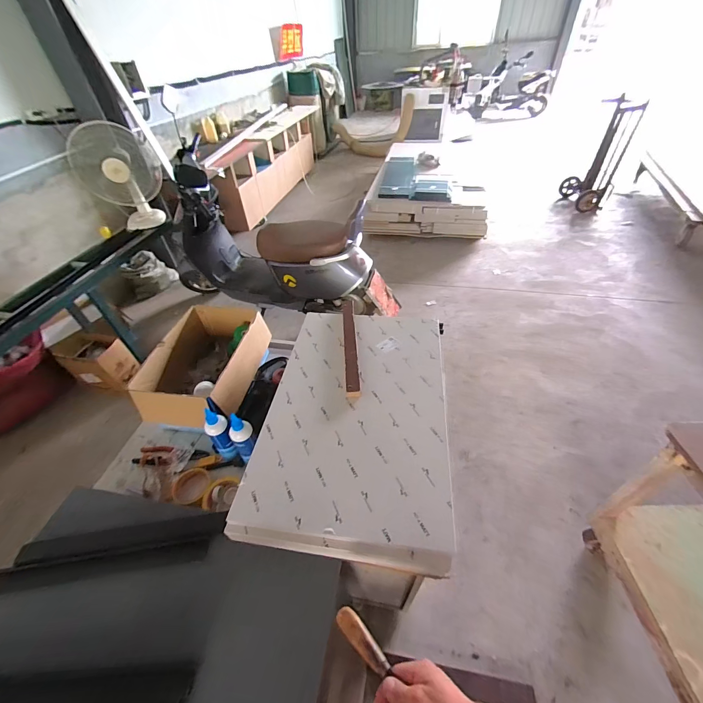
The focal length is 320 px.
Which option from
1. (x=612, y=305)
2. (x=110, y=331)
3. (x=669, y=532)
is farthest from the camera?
(x=612, y=305)

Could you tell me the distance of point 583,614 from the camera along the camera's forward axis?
3.407 ft

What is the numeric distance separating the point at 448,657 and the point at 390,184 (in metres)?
2.78

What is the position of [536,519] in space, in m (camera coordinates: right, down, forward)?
(0.734, 0.667, 1.272)

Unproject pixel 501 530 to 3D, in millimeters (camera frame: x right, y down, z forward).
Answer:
(560, 672, 1199)

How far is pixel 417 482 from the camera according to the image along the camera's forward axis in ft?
1.83

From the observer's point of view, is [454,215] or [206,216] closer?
[206,216]

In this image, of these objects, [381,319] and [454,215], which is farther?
[454,215]

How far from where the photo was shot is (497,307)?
201.9 centimetres

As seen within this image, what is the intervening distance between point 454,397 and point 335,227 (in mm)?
1001

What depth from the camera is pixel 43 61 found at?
1244mm

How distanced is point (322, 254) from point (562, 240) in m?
1.86

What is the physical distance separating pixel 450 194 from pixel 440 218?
7.62 inches

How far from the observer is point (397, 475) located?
1.863 feet

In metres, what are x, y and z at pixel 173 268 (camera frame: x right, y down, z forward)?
(-1.065, -0.493, 1.911)

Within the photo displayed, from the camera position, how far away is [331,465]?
1.933 ft

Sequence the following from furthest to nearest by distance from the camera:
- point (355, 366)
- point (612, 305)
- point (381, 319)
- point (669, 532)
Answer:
1. point (612, 305)
2. point (669, 532)
3. point (381, 319)
4. point (355, 366)

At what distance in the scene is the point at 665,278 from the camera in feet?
6.57

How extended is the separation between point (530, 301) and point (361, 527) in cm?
194.6

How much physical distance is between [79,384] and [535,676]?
1866 mm

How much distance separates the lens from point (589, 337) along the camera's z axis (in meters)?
1.78

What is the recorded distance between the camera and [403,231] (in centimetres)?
252.7
